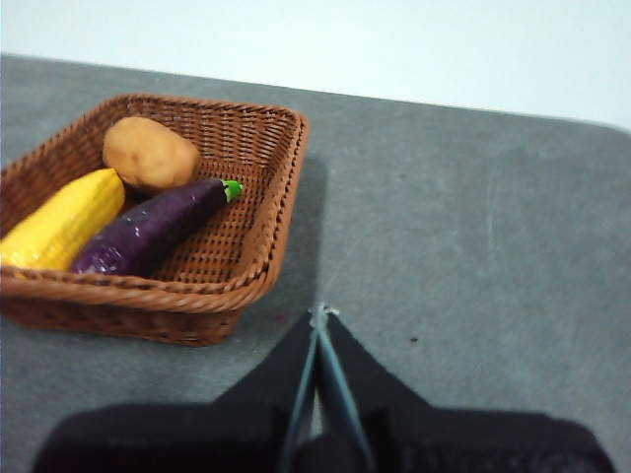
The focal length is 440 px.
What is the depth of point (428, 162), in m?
0.536
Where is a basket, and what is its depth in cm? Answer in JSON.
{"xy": [267, 237], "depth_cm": 25.7}
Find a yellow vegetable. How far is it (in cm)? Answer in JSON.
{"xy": [62, 220], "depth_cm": 27.2}
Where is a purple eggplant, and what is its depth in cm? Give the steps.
Pixel: (153, 227)
Endpoints: (132, 208), (171, 254)
Apparent span = sqrt((171 - 132)^2 + (254 - 208)^2) = 60 px
Actual span: about 3.9 cm
Depth = focal length * actual span / apparent span = 440 * 3.9 / 60 = 28.6 cm
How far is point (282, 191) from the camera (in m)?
0.308
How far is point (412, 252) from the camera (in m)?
0.376
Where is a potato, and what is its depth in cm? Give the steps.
Pixel: (151, 152)
Endpoints: (104, 134), (191, 178)
Apparent span = sqrt((191 - 104)^2 + (178 - 134)^2) = 97 px
Actual span: about 8.0 cm
Depth = focal length * actual span / apparent span = 440 * 8.0 / 97 = 36.3 cm
